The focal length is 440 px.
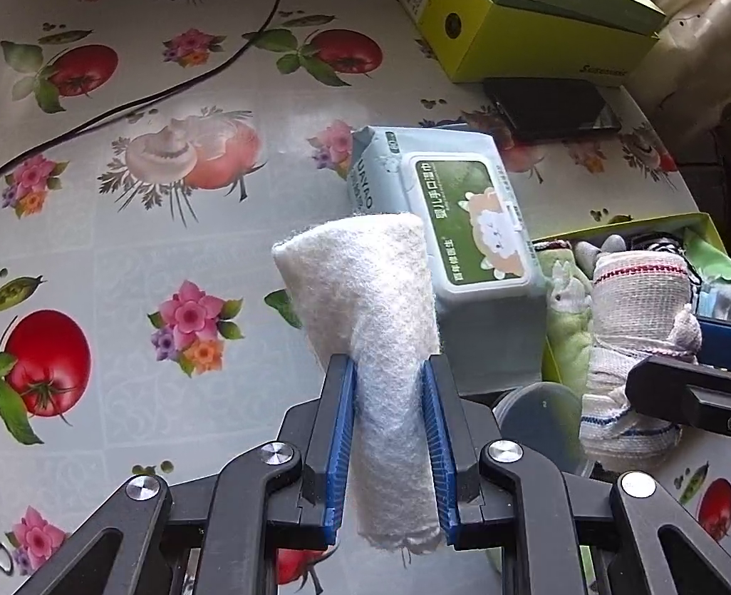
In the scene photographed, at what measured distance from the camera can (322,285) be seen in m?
0.125

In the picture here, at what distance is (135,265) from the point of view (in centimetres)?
25.4

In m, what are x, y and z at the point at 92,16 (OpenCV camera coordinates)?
(-0.281, -0.271, 0.307)

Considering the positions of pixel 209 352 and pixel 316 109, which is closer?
pixel 209 352

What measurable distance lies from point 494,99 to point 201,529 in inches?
16.08

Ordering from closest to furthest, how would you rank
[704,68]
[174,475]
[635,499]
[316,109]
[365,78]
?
[635,499] → [174,475] → [316,109] → [365,78] → [704,68]

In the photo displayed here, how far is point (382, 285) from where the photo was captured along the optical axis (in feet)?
0.393

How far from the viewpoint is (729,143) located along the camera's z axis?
0.686 meters

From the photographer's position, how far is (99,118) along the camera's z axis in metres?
0.273

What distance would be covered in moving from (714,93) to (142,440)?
2.441 ft

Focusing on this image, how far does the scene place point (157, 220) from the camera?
0.873ft

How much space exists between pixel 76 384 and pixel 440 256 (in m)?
0.229

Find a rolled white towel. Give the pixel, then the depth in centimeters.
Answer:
[372,306], 11.9 centimeters

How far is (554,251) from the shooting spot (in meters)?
0.270

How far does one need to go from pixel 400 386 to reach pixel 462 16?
0.351 meters

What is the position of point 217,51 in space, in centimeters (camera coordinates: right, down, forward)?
(-13.4, -21.3, 32.7)

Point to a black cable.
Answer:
[100,119]

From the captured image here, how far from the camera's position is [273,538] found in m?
0.070

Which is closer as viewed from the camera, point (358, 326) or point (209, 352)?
point (358, 326)
